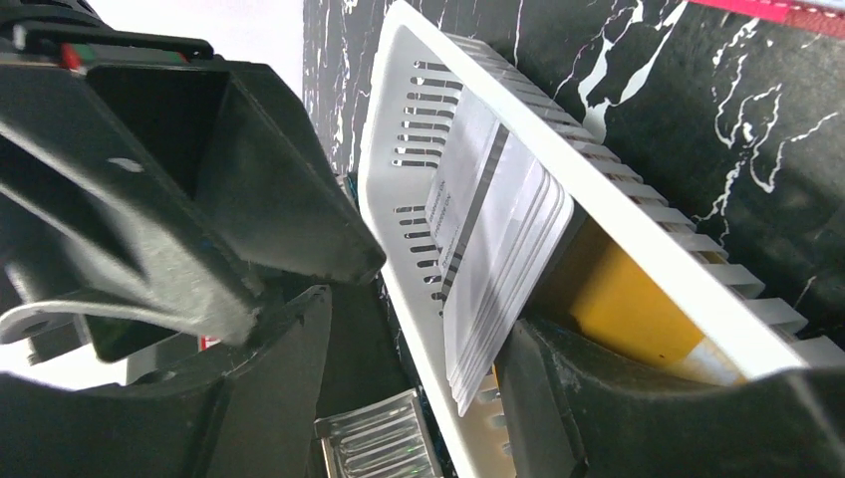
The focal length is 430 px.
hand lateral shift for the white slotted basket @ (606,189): right by 3.8 cm
